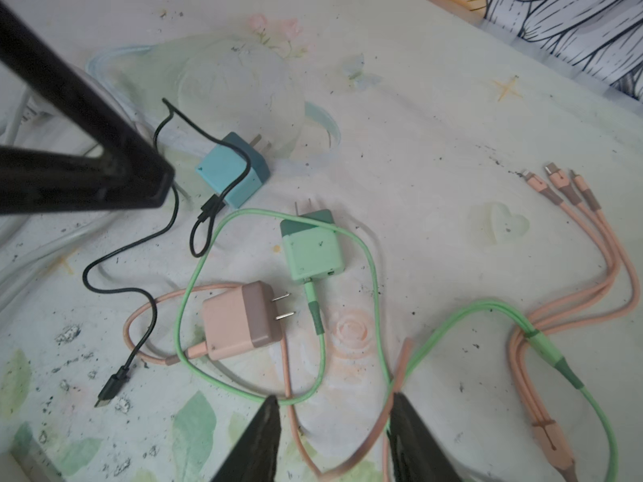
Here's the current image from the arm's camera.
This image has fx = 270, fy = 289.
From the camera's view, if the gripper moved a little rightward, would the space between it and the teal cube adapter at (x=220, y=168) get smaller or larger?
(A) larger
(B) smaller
(A)
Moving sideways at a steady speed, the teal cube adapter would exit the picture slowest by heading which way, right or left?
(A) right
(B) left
(A)
